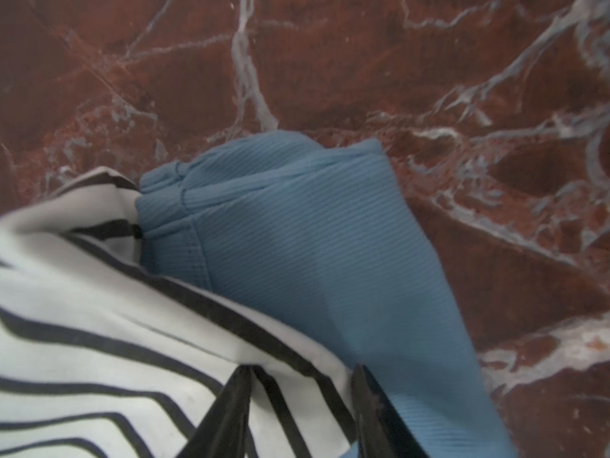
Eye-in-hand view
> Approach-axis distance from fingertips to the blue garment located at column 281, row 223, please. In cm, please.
Approximately 1.1 cm.
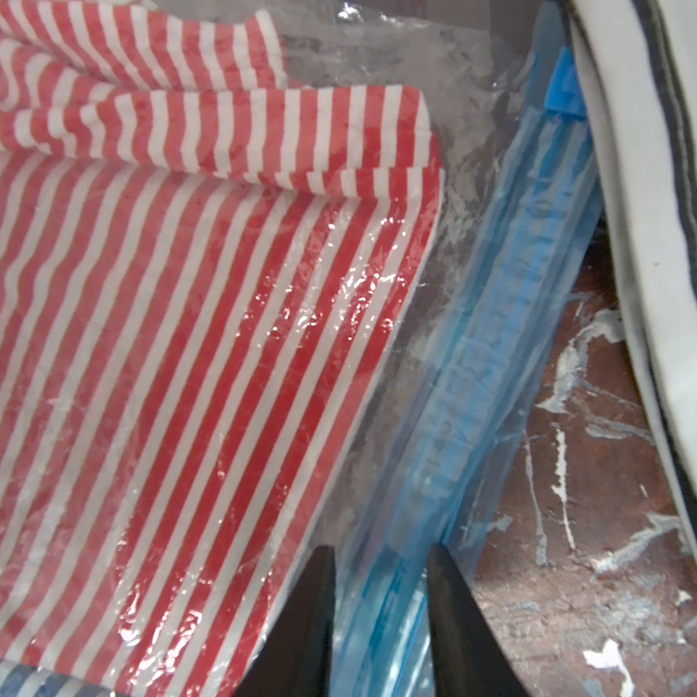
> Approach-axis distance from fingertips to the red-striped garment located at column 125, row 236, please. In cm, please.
Approximately 5.1 cm.
